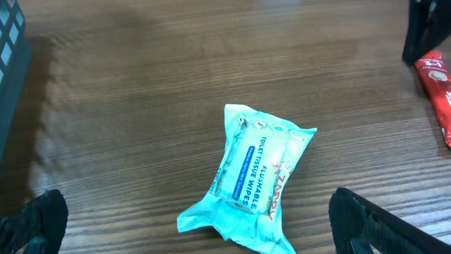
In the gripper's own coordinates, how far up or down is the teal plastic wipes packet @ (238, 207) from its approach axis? Down by 2.4 in.
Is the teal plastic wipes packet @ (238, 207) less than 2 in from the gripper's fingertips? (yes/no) No.
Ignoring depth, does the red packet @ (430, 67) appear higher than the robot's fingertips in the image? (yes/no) Yes.
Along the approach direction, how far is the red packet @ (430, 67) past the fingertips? 8.6 in.
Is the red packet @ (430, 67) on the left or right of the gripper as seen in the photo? Right.
